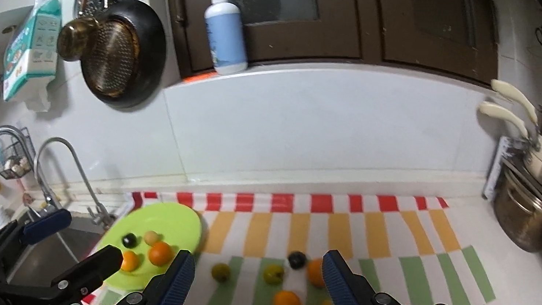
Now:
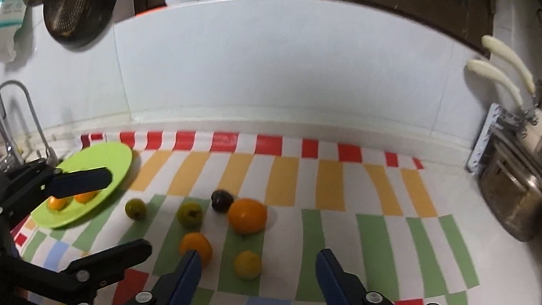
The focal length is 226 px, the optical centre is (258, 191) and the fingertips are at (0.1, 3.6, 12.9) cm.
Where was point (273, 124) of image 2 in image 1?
[324, 184]
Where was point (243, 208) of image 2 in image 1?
[318, 265]
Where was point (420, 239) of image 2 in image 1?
[449, 271]
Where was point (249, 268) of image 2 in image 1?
out of view
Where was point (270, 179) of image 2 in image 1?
[329, 236]
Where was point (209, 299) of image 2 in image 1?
out of view
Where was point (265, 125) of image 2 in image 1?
[316, 186]
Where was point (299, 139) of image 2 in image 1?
[346, 195]
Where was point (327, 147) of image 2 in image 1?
[369, 200]
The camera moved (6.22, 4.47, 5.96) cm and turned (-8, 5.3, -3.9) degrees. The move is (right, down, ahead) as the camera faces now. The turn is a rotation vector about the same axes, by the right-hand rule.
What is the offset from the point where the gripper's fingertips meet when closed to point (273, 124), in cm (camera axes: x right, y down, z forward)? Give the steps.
Same point in image 1: (324, 184)
Lens distortion: too large to triangulate
Depth: about 35.0 cm
Right of the camera: about 2.5 cm
Down from the camera: about -10.8 cm
From the fingertips = (right, down, depth) - fingertips = (2.5, -10.8, 35.0) - (0.1, 3.6, 12.9) = (2.4, -14.4, 22.1) cm
Would closing now pinch that exact spot? no
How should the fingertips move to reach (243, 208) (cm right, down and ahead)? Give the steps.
Same point in image 1: (318, 265)
Lens distortion: too large to triangulate
Depth: about 22.0 cm
Right of the camera = (x - centre x) * depth / focal length = (243 - 258) * 22.0 / 226 = -1.5 cm
Down from the camera = (y - centre y) * depth / focal length = (208 - 191) * 22.0 / 226 = 1.7 cm
From the fingertips = (right, down, depth) - fingertips = (-1.5, 1.7, 22.0) - (0.1, 3.6, 12.9) = (-1.6, -1.9, 9.1) cm
Would closing now pinch that exact spot? no
